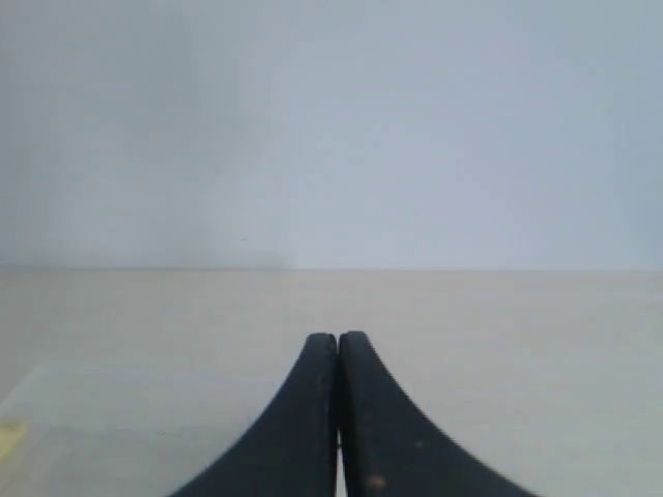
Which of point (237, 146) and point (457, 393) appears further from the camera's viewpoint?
point (237, 146)

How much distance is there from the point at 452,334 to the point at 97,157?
418 mm

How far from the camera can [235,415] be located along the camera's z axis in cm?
42.5

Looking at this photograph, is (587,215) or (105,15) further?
(587,215)

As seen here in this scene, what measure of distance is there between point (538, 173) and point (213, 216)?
1.190 feet

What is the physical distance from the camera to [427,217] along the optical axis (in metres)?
0.58

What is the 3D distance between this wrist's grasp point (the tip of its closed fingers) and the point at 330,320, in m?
0.43

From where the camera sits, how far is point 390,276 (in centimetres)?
61.5

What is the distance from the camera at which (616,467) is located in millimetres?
381

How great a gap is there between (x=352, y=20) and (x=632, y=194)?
0.36 metres

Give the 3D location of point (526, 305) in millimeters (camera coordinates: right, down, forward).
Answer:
(215, 86, 561)

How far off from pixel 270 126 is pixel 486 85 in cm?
22.1

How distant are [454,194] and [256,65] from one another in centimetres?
25.2

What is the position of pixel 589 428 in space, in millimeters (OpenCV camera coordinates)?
(208, 162, 414)

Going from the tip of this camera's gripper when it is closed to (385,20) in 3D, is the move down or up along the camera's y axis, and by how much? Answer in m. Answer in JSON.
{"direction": "up", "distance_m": 0.228}

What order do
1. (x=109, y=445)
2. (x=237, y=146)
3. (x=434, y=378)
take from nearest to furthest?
(x=109, y=445) → (x=434, y=378) → (x=237, y=146)

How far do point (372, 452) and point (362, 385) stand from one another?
2.1 cm

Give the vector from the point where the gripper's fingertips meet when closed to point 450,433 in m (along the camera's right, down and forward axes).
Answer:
(0.094, 0.131, 0.290)

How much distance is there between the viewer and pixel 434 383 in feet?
1.50

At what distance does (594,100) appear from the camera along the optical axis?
514 mm

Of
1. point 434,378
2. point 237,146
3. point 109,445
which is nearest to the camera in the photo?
point 109,445

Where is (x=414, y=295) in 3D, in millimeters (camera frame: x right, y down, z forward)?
(96, 78, 579)

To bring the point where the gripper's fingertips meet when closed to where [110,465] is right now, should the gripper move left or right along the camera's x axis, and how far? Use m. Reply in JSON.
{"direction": "left", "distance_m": 0.166}

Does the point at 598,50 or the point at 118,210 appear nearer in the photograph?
the point at 598,50

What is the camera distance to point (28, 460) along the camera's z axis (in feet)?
1.27

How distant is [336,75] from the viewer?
1.658ft

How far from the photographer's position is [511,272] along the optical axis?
2.035 feet
